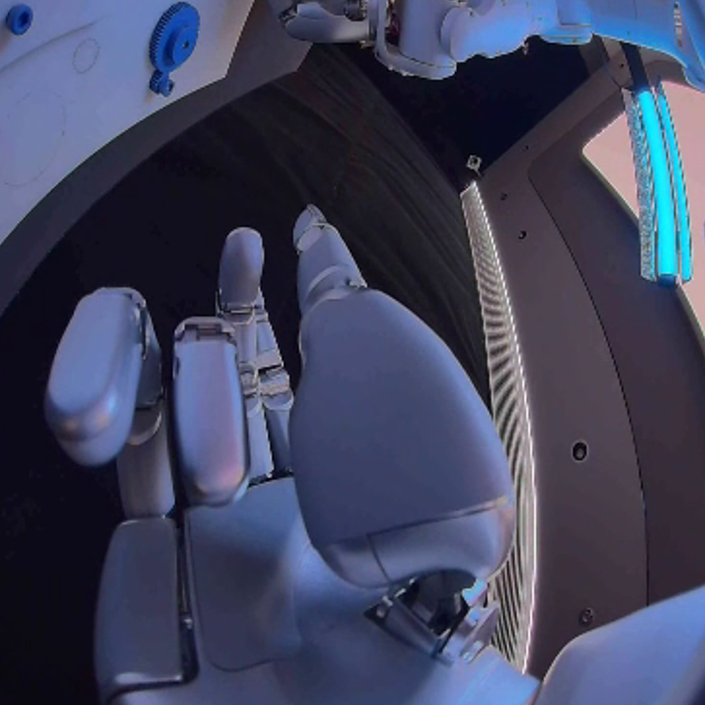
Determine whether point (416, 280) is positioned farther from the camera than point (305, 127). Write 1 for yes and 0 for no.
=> 1
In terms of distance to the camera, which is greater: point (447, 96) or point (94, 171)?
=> Point (447, 96).
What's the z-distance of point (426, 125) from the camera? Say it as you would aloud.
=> Two hundred twenty centimetres.
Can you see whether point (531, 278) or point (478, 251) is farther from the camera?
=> Point (478, 251).
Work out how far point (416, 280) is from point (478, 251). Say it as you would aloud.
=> One hundred twenty-three centimetres.
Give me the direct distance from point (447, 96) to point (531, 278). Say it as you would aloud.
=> One hundred sixty-one centimetres.
